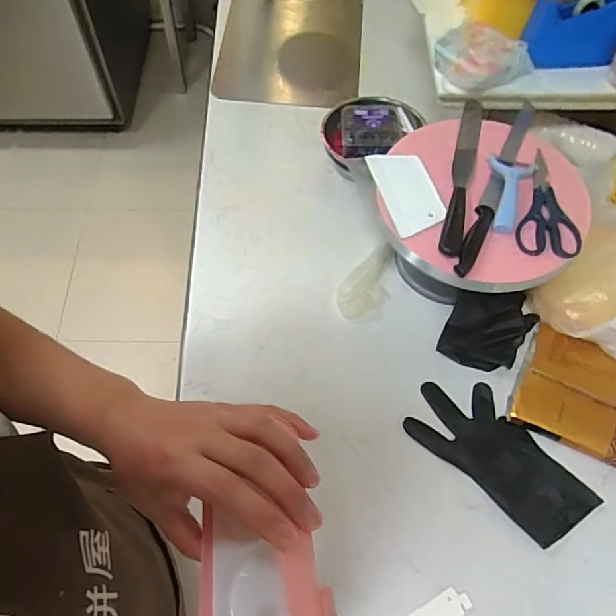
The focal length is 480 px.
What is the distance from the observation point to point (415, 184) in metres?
0.702

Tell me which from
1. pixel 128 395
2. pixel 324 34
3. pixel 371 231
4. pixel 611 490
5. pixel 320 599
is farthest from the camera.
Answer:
pixel 324 34

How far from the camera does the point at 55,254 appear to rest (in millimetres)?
1938

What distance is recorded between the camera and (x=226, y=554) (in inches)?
11.43

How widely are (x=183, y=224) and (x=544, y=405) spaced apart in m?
1.647

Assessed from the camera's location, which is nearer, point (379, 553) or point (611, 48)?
point (379, 553)

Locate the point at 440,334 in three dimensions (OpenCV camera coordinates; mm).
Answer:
(200, 48, 746)

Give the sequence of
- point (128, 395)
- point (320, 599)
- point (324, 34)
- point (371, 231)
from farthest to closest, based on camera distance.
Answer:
1. point (324, 34)
2. point (371, 231)
3. point (128, 395)
4. point (320, 599)

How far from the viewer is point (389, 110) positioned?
0.945 meters

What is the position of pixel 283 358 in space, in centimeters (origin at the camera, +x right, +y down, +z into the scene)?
(-3.9, 8.1, 72.0)

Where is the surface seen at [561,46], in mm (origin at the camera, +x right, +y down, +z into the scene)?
(392, -395, 849)

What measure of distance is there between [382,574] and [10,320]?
50.0cm

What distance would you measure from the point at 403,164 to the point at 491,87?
0.216 meters

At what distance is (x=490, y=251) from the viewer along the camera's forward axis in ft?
2.164

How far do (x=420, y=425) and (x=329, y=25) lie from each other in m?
0.927

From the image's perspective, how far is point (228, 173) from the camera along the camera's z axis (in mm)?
907

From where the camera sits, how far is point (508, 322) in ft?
2.489

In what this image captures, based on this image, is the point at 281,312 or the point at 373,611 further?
the point at 281,312

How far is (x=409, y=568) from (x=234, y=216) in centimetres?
61.9

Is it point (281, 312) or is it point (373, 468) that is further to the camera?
point (281, 312)

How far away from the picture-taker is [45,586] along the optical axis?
0.245 metres

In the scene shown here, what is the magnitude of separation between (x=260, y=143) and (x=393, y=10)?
19.82 inches

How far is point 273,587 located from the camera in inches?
10.24
